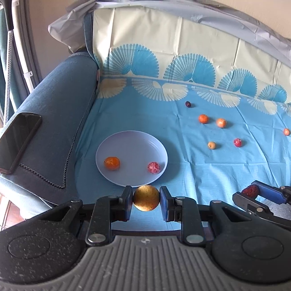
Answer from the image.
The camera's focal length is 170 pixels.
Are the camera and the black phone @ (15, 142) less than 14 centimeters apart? No.
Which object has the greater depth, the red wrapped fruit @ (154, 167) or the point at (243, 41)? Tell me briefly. The point at (243, 41), I'd say.
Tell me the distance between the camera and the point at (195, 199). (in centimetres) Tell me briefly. Close to 39.5 centimeters.
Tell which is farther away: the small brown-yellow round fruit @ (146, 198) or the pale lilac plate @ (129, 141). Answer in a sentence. That would be the pale lilac plate.
